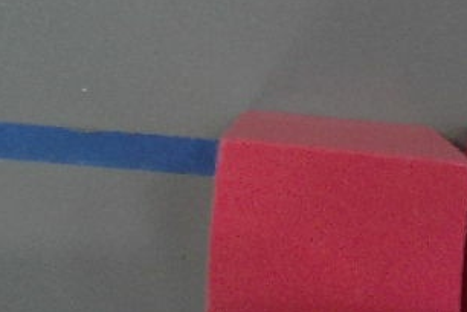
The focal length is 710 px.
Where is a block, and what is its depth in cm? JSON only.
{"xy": [341, 214], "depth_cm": 14.0}
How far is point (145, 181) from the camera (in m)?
0.191
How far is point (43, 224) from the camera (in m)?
0.193
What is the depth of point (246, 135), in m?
0.146
